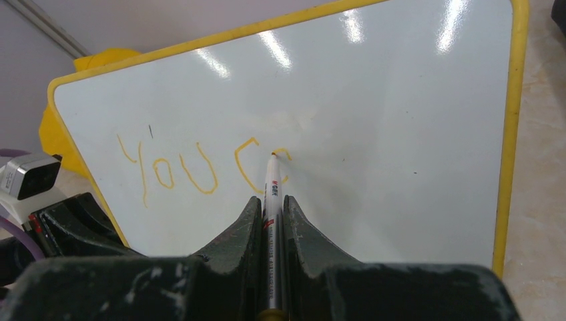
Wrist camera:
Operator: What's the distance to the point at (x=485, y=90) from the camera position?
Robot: Around 14.8 cm.
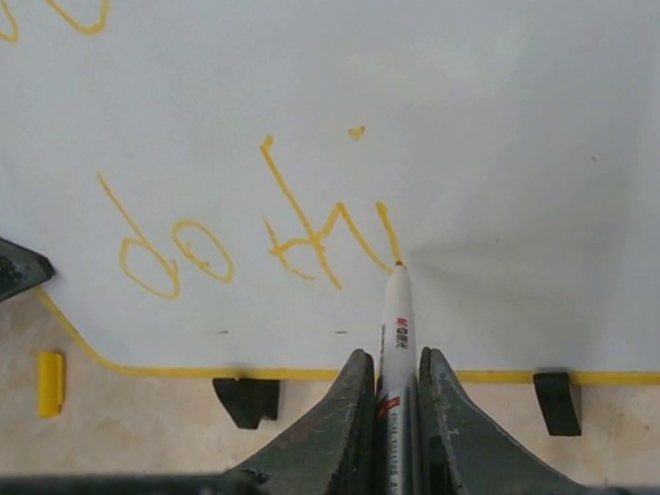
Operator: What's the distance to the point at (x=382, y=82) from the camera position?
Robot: Around 17.7 cm.
